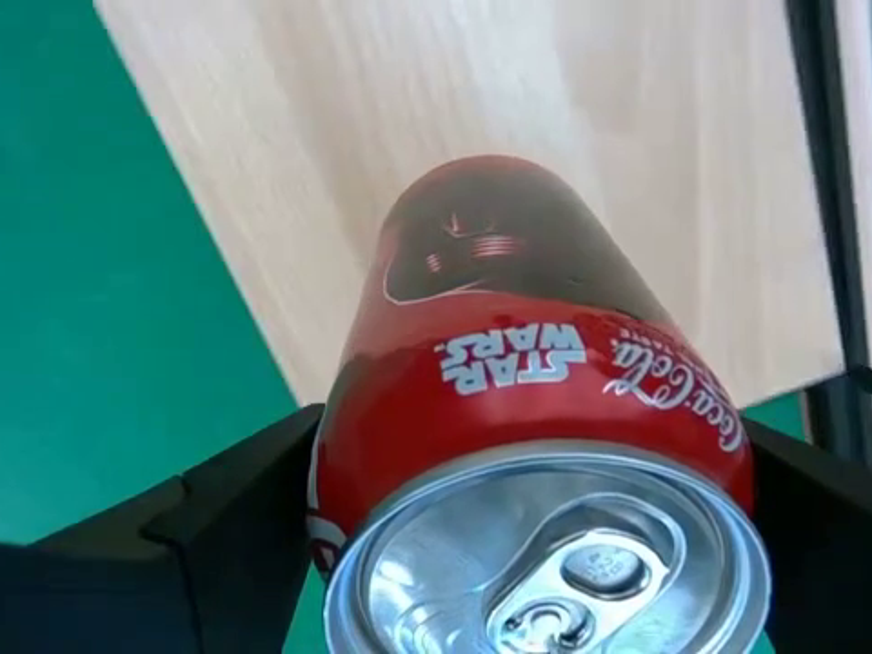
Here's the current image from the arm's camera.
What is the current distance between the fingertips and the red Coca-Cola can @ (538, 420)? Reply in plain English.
I'd put it at 0.045 m.
